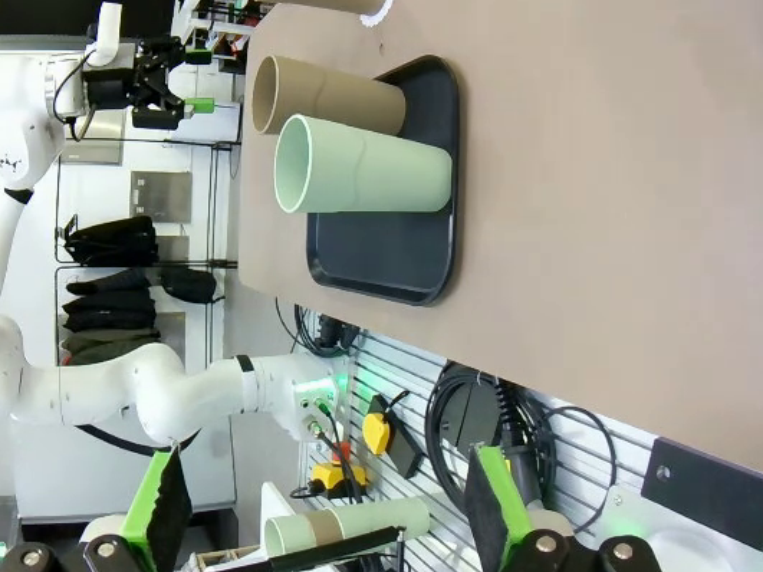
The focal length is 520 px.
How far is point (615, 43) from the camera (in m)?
0.300
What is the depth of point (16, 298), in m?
3.745
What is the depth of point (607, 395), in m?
0.334
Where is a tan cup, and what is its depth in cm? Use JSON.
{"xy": [289, 86], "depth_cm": 48.0}
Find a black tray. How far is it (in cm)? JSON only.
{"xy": [394, 256], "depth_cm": 58.8}
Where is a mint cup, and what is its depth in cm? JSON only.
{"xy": [334, 168], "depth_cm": 41.9}
